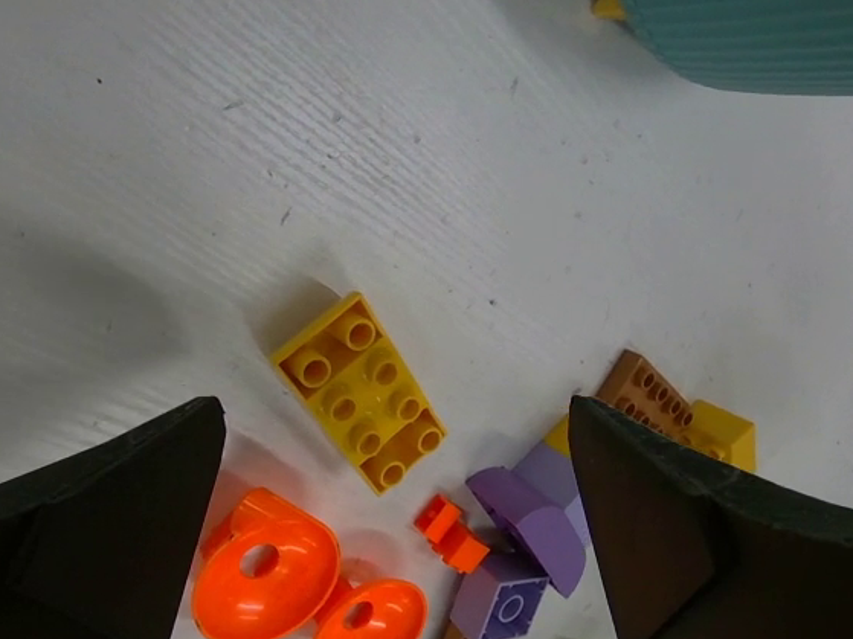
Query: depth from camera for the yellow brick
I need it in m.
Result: 0.177 m
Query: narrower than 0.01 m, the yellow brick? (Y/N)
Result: N
